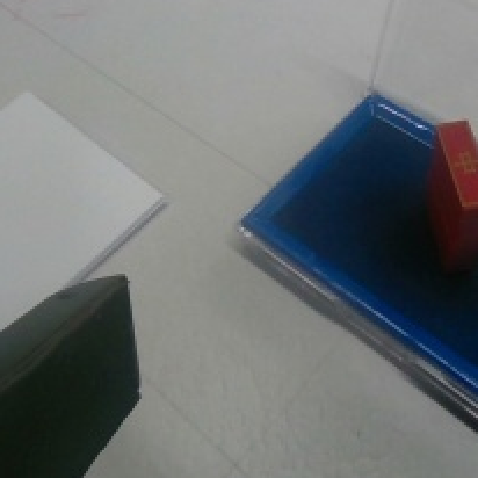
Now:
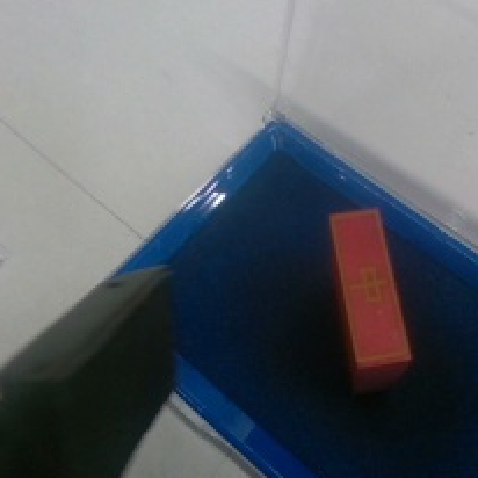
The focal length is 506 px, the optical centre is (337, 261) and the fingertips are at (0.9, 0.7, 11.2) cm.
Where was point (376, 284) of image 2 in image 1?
[471, 163]
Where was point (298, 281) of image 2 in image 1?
[395, 203]
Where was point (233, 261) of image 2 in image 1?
[347, 189]
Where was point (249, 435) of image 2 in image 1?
[369, 300]
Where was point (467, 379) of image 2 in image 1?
out of view
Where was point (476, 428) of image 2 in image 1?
out of view
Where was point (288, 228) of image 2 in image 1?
[387, 167]
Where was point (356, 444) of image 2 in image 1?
[449, 306]
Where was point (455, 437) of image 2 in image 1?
out of view
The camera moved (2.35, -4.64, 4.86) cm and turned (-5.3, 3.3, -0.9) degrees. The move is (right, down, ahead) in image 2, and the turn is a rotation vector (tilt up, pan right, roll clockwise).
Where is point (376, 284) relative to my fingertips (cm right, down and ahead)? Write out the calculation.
Same point in image 1: (471, 163)
Lens distortion: small
Corrected for the turn = (471, 163) rotated by (5.3, -3.3, 0.9) degrees = (445, 117)
Shift in y = 117 - 284 = -167 px
Pixels from centre = 117 - 261 = -144 px
Depth = (focal length · move down - pixels from centre · move ahead) / shift = (506 · (-4.64) - (-144) · 4.86) / (-167) = (-2347.84 - (-699.84)) / (-167) = -1648 / (-167) = 9.9 cm
Right of the camera = (x - centre x) · depth / focal length = (376 - 337) · 9.9 / 506 = 0.8 cm
Down from the camera = (y - centre y) · depth / focal length = (284 - 261) · 9.9 / 506 = 0.5 cm
From the fingertips = (right, down, depth) - fingertips = (0.8, 0.5, 9.9) - (0.9, 0.7, 11.2) = (-0.1, -0.2, -1.3) cm
Between the fingers? yes
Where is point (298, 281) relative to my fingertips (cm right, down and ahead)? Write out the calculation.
Same point in image 1: (395, 203)
Lens distortion: small
Corrected for the turn = (395, 203) rotated by (5.3, -3.3, 0.9) degrees = (368, 156)
Shift in y = 156 - 281 = -125 px
Pixels from centre = 156 - 261 = -105 px
Depth = (focal length · move down - pixels from centre · move ahead) / shift = (506 · (-4.64) - (-105) · 4.86) / (-125) = (-2347.84 - (-510.3)) / (-125) = -1837.54 / (-125) = 14.7 cm
Right of the camera = (x - centre x) · depth / focal length = (298 - 337) · 14.7 / 506 = -1.1 cm
Down from the camera = (y - centre y) · depth / focal length = (281 - 261) · 14.7 / 506 = 0.6 cm
From the fingertips = (right, down, depth) - fingertips = (-1.1, 0.6, 14.7) - (0.9, 0.7, 11.2) = (-2.0, -0.1, 3.5) cm
Between the fingers? no
